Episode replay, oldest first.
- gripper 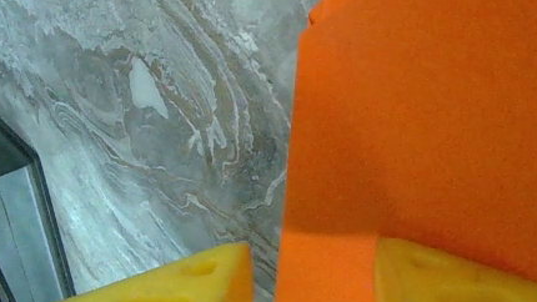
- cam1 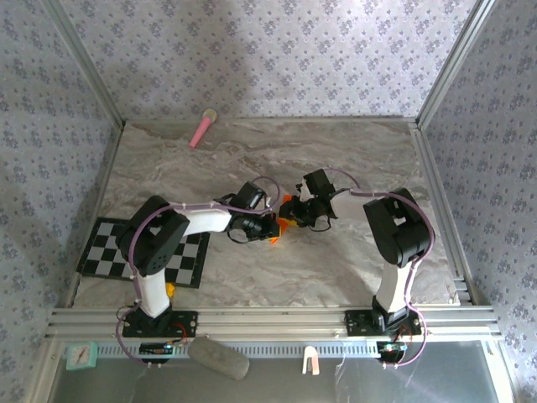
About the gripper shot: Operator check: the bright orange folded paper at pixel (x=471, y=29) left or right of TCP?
right
